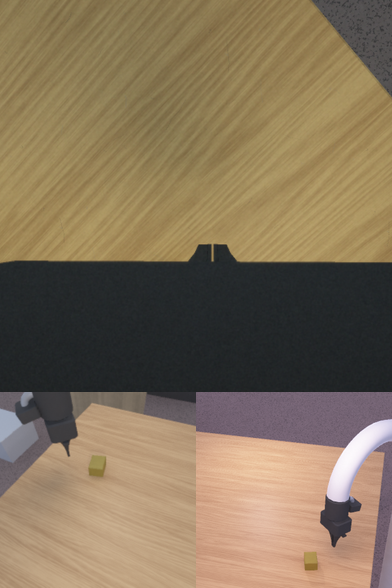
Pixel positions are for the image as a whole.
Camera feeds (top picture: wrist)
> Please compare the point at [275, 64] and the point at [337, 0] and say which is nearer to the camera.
the point at [275, 64]
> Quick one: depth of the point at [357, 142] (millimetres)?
180 mm
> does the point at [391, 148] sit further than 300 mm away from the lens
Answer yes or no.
no
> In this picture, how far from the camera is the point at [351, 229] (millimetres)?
192 mm
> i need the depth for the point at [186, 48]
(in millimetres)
172 mm
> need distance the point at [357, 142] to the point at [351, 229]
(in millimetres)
56 mm
